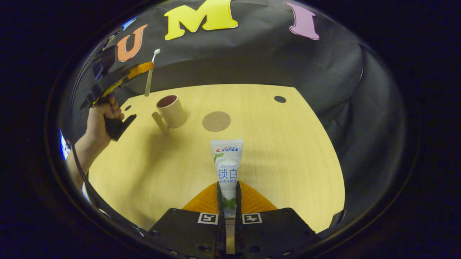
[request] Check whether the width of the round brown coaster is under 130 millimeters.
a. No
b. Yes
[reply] b.
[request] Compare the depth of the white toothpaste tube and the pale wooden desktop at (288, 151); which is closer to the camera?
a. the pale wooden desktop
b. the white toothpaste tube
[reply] b.
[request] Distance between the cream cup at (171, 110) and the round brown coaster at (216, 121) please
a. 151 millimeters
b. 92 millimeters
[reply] a.
